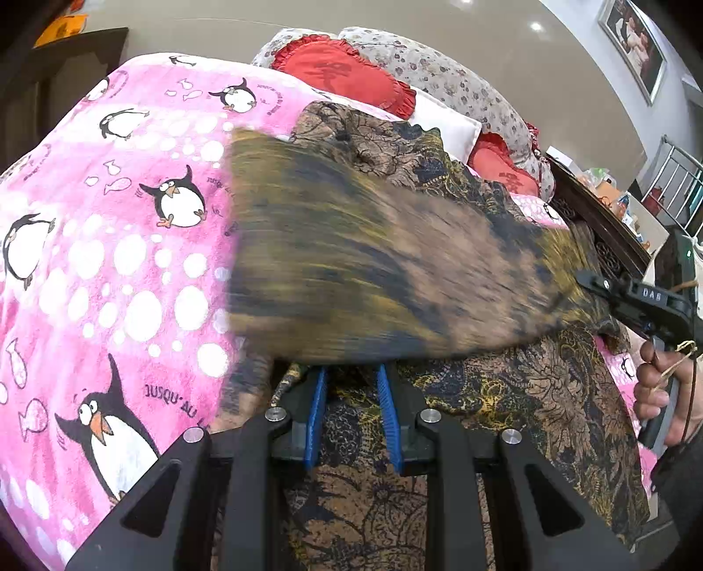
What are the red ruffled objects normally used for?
Resting or cushioning the head or back
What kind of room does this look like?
A bedroom
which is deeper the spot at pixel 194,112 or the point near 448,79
The point near 448,79 is the farther one.
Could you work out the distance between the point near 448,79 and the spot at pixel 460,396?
The distance is about 1017 mm.
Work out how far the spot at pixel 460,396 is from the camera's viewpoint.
Looks like 125 mm.
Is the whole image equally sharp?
No, the moving cloth is blurred
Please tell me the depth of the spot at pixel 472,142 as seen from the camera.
Roughly 753 mm from the viewpoint.
